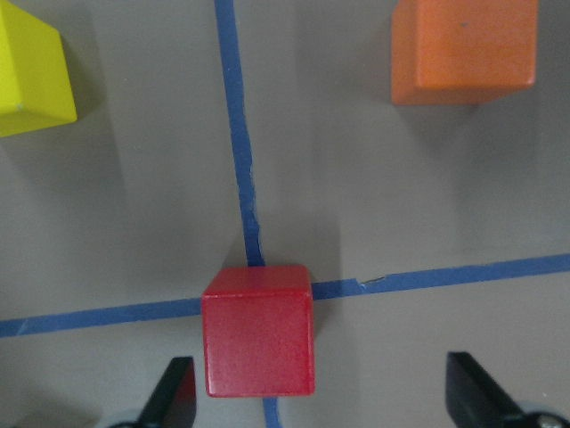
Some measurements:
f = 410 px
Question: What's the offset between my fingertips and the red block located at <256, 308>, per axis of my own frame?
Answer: 26 mm to the left; 15 mm up; 23 mm forward.

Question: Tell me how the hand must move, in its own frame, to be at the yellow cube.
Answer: 125 mm to the left; 109 mm up; 36 mm forward.

